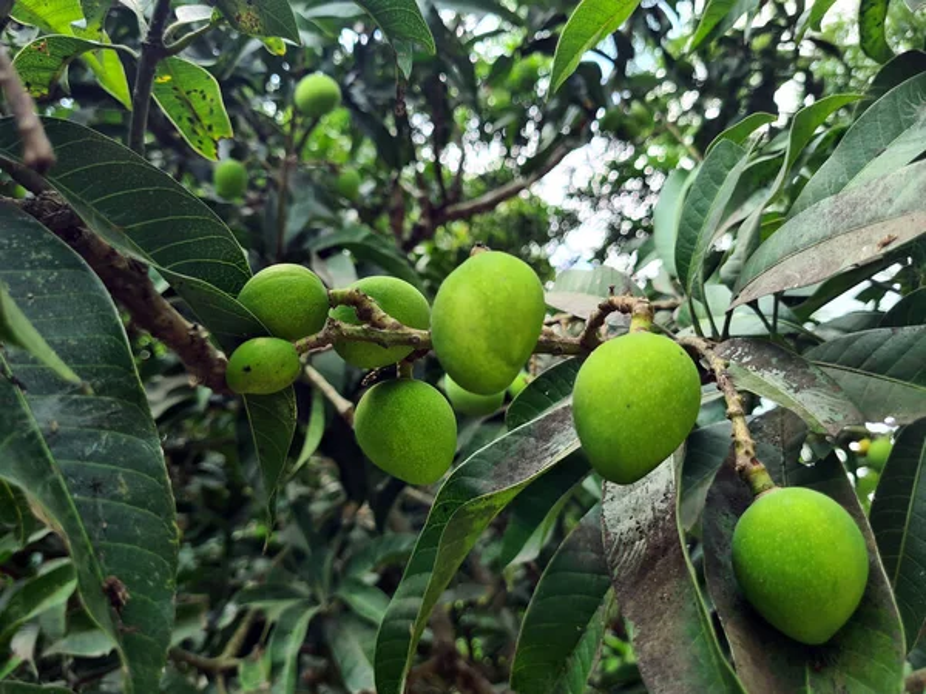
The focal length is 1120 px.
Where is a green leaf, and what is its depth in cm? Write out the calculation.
Pixel: (757, 633)
Edge pixels: (753, 432), (843, 691)
Span in the image = sqrt((843 - 753)**2 + (691 - 432)**2) = 274 px
Real span ~ 11.4 cm
Distance from the camera = focal length * real span / span in the image = 1120 * 11.4 / 274 = 46.6 cm
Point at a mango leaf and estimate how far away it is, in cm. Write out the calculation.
Pixel: (706, 212)
Edge pixels: (686, 292), (729, 141)
Span in the image = sqrt((729 - 686)**2 + (292 - 141)**2) = 157 px
Real span ~ 8.4 cm
Distance from the camera = focal length * real span / span in the image = 1120 * 8.4 / 157 = 59.9 cm
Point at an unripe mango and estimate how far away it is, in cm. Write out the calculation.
Pixel: (800, 563)
Edge pixels: (773, 489), (829, 639)
Span in the image = sqrt((829 - 773)**2 + (639 - 489)**2) = 160 px
Real span ~ 6.5 cm
Distance from the camera = focal length * real span / span in the image = 1120 * 6.5 / 160 = 45.5 cm
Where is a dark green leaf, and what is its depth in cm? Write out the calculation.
Pixel: (661, 589)
Edge pixels: (630, 485), (692, 691)
Span in the image = sqrt((692 - 630)**2 + (691 - 485)**2) = 215 px
Real span ~ 9.3 cm
Distance from the camera = focal length * real span / span in the image = 1120 * 9.3 / 215 = 48.4 cm
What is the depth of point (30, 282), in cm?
45.4
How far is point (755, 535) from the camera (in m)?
0.46
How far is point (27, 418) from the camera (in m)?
0.43
